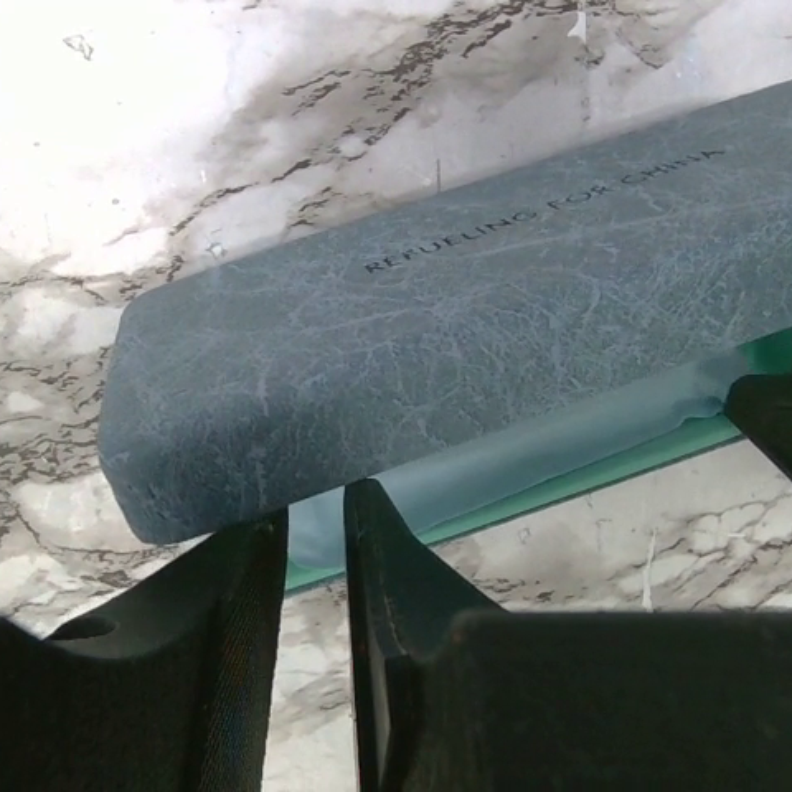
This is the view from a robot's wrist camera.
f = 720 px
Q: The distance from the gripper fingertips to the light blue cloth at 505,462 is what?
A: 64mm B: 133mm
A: A
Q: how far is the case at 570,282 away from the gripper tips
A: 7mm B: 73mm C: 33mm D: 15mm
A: B
